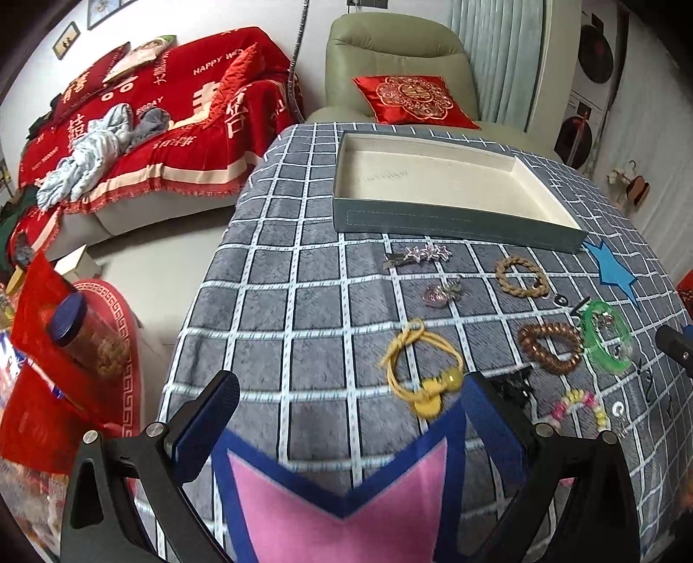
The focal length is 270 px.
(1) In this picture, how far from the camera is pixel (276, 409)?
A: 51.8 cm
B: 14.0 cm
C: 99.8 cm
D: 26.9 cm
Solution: B
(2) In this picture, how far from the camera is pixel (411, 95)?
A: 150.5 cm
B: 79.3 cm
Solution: B
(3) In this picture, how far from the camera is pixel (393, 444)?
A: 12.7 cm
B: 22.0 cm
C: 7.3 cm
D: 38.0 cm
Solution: A
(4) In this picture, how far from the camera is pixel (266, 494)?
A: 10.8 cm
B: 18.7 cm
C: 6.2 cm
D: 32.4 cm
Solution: A
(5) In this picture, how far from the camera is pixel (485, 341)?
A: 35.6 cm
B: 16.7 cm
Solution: B
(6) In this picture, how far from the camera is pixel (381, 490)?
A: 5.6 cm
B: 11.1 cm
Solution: B
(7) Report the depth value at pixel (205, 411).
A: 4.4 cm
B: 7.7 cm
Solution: B
